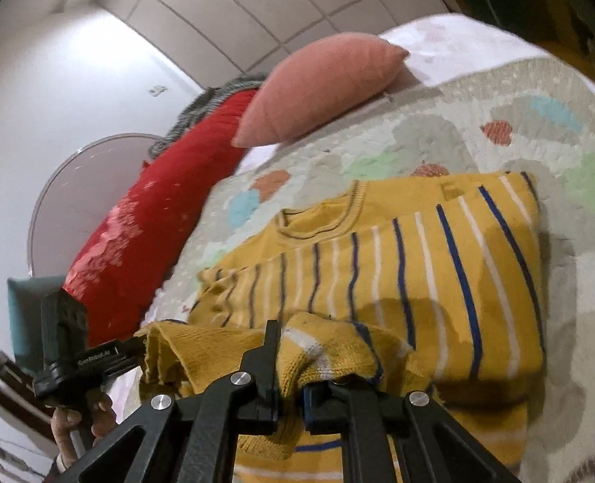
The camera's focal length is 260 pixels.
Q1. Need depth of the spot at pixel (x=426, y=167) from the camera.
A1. 25.8 cm

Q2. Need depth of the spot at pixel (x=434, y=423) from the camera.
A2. 5.2 cm

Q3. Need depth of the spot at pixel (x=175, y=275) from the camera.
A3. 52.5 cm

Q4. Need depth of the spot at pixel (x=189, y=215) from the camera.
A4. 59.9 cm

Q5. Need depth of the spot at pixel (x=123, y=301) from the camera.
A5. 49.9 cm

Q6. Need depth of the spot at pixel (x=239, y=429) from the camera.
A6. 6.3 cm

